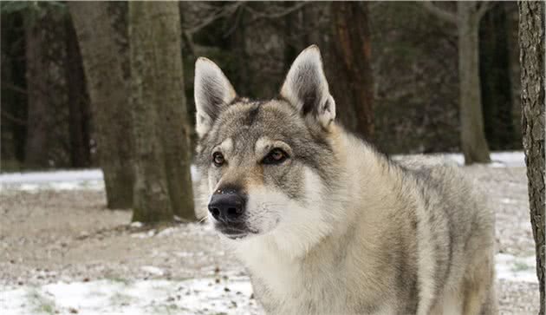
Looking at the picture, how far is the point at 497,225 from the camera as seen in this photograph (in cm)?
1191

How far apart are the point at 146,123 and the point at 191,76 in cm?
1162

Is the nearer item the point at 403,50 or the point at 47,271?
the point at 47,271

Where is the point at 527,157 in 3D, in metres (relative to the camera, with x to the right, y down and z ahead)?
(1.44, 0.00, 4.51)

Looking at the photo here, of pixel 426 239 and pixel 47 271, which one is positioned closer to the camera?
pixel 426 239

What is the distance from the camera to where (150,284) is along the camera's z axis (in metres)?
8.15

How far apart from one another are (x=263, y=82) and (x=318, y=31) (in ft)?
9.24

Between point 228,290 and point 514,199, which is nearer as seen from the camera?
point 228,290

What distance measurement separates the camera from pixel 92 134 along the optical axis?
92.7 ft

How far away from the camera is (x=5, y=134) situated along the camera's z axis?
93.1 ft

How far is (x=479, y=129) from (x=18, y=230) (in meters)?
11.8

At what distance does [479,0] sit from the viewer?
2039cm

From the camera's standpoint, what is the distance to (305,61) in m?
4.66

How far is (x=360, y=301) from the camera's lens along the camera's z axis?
4359mm

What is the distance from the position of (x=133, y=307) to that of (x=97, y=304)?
39cm

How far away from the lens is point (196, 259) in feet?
33.4

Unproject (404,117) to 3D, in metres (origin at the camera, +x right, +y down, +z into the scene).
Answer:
(4.30, -1.31, 26.14)

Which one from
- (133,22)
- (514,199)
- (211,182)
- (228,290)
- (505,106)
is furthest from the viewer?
(505,106)

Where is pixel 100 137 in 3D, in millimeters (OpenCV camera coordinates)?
(-3389, -393, 15719)

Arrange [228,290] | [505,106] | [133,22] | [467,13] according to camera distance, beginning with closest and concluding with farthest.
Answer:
[228,290] < [133,22] < [467,13] < [505,106]

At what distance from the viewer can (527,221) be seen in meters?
12.1

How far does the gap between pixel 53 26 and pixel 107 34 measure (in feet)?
44.2

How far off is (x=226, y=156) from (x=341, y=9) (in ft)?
34.0
